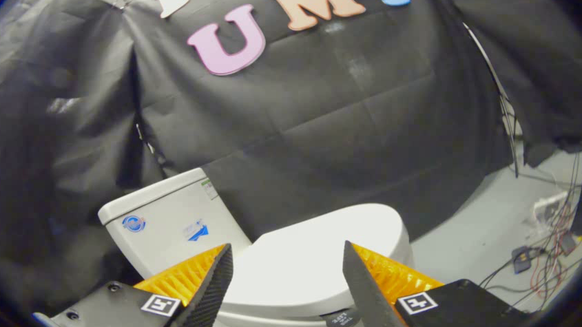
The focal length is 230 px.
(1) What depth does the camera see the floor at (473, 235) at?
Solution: 56.1 cm
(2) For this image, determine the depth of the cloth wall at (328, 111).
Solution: 73.3 cm
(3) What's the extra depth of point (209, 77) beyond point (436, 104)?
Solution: 10.5 cm
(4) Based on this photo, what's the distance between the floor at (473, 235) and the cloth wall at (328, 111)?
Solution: 73.5 cm
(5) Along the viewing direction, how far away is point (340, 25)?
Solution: 66.7 cm
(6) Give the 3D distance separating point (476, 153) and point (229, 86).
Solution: 103.1 cm
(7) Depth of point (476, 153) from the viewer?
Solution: 69.4 cm
